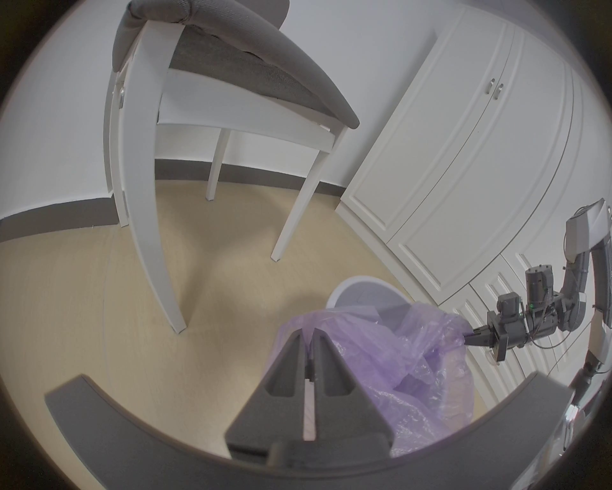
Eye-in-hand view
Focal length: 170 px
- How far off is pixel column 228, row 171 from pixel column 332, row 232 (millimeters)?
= 596
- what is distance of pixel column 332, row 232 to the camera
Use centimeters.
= 83.3
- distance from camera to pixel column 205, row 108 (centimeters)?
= 8.9
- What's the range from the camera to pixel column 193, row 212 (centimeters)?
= 50.4
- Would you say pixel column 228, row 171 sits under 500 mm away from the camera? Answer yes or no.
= no
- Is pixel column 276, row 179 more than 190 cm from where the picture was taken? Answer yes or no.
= no
